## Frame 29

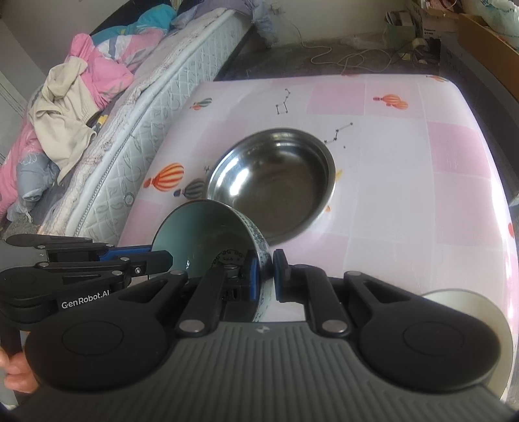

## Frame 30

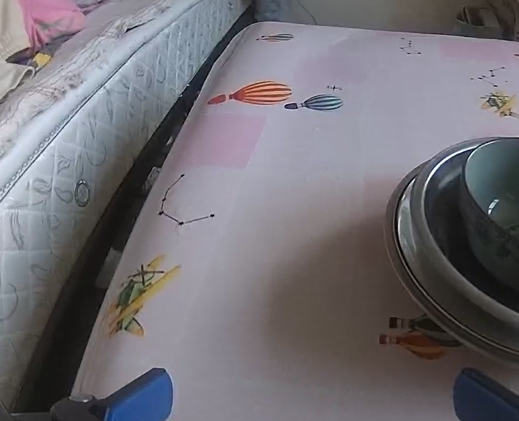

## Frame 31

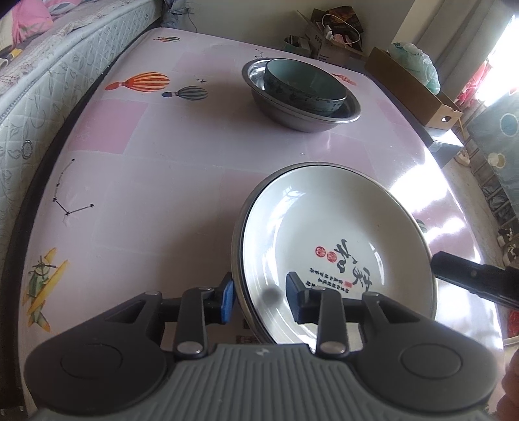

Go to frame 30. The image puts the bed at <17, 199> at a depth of 515 mm.
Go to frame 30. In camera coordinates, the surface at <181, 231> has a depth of 330 mm.
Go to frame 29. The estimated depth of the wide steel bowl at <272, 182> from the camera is 324 mm.
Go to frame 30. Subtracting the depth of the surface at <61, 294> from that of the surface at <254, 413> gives -382 mm.
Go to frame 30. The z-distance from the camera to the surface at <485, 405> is 99 mm.
